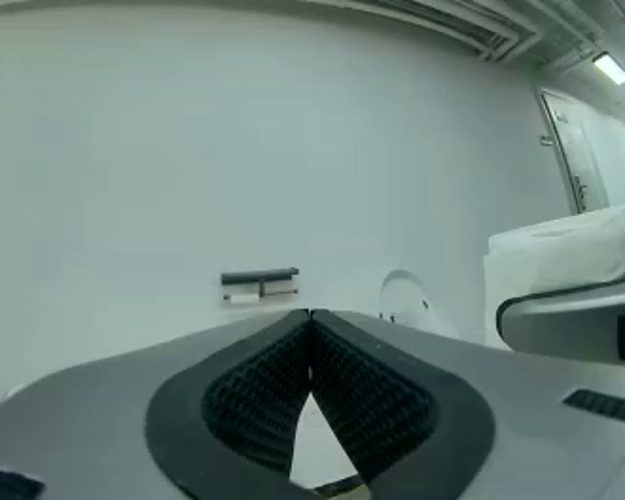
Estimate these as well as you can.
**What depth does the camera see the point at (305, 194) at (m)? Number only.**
1.31

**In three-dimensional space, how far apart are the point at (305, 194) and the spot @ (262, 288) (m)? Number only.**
0.47

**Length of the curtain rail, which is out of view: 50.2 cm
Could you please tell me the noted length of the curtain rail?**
The noted length of the curtain rail is 50.2 cm.

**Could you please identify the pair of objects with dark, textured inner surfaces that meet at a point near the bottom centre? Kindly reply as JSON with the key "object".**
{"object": "gripper fingers"}

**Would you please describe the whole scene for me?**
The photo shows a pale indoor space seen through a wide-angle lens, with a large plain wall and pipes running along the top. A gripper's fingers fill the lower part of the view, with a small bar-shaped fixture and a curved white object beyond them. On the right there is a bulky white object, with a door-like panel and a bright light farther back.

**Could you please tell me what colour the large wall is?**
The large wall is a pale, slightly greenish white.

